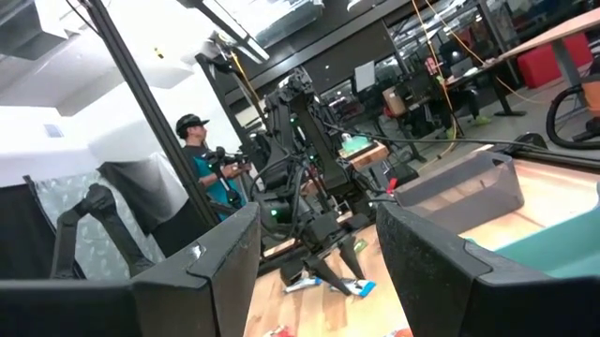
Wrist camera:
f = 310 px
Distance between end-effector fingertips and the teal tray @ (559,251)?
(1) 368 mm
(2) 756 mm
1
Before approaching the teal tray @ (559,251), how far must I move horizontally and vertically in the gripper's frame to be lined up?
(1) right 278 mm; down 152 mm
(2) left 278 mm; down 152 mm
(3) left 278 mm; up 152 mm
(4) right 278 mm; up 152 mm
1
